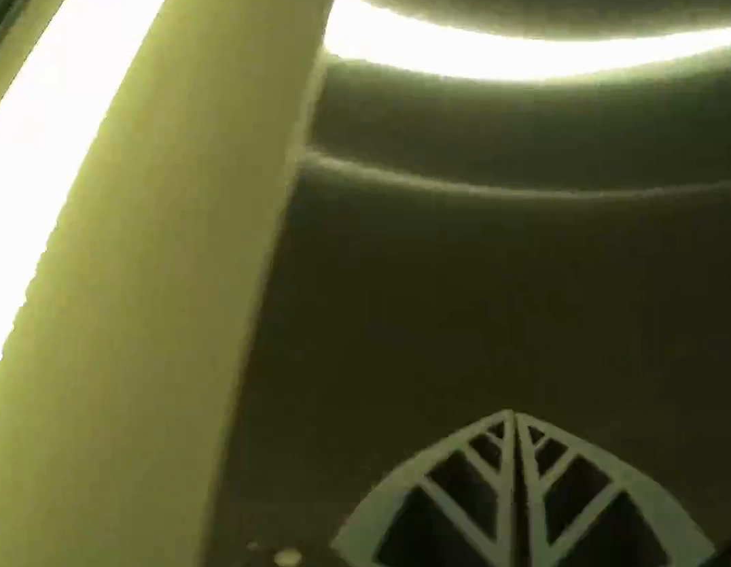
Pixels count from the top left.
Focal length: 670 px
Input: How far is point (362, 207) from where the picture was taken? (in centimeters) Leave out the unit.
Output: 28.8
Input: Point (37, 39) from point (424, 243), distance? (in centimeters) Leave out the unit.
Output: 24.4
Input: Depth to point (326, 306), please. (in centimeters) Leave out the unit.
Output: 26.5
